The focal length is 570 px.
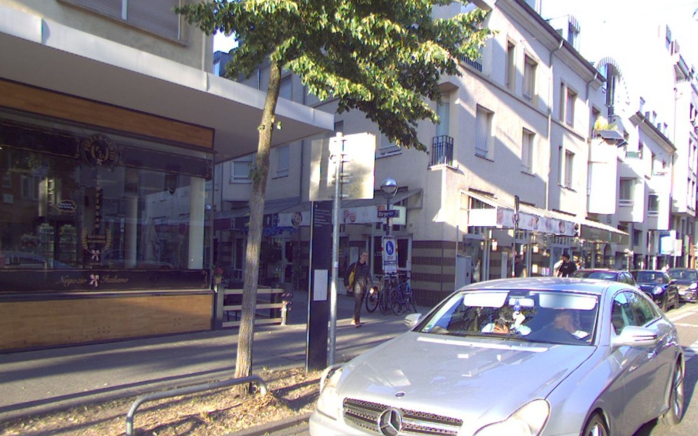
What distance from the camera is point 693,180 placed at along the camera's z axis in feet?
160

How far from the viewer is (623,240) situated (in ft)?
99.7

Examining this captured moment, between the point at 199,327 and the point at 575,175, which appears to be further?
the point at 575,175

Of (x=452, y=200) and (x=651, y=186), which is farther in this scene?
(x=651, y=186)

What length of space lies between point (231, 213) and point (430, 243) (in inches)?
492

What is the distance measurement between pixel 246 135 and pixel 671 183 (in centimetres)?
3824

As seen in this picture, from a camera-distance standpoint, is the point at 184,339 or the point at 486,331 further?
the point at 184,339

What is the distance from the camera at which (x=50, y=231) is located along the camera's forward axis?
654 inches

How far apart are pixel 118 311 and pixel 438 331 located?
5987 mm

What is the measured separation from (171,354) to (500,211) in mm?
12083

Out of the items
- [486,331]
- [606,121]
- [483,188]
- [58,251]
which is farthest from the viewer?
[606,121]

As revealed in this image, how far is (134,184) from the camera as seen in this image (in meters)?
11.7

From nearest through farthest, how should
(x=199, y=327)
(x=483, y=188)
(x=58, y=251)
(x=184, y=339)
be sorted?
(x=184, y=339) < (x=199, y=327) < (x=58, y=251) < (x=483, y=188)

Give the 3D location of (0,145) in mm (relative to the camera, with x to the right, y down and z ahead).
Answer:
(-4716, -955, 7492)

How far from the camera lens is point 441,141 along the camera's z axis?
18782 millimetres

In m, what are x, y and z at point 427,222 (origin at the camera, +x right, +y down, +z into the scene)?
(2.42, 0.16, 18.15)

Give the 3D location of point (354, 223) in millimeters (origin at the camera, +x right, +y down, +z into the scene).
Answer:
(169, 197, 21109)

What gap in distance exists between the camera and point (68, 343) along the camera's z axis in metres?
8.12

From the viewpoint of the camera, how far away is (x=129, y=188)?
11.7 meters

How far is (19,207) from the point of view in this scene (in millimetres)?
16637

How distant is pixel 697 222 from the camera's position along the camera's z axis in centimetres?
5655

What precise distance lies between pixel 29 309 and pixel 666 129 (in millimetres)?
46510

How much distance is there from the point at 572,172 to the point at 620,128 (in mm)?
3799
